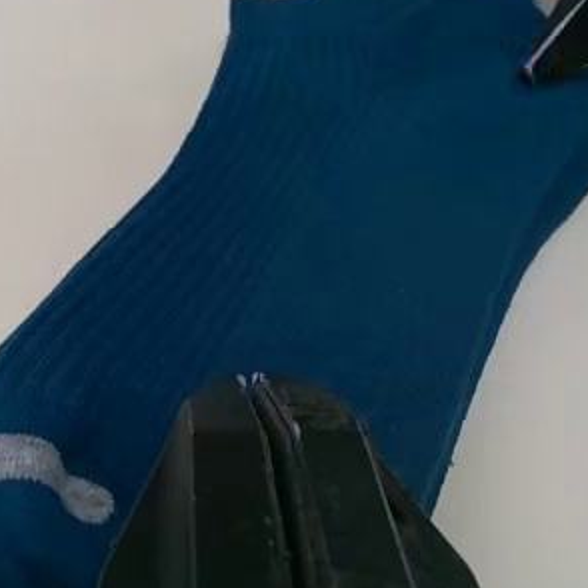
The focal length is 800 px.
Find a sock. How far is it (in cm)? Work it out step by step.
Pixel: (351, 213)
Opposite edges: (112, 230), (446, 460)
Size in pixels = sqrt((446 - 112)**2 + (460 - 230)**2) = 406 px
Actual size ~ 7.5 cm
Distance = focal length * actual size / size in pixels = 800 * 7.5 / 406 = 14.8 cm
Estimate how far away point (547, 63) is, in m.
0.17
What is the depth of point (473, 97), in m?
0.18
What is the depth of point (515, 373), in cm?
14.5
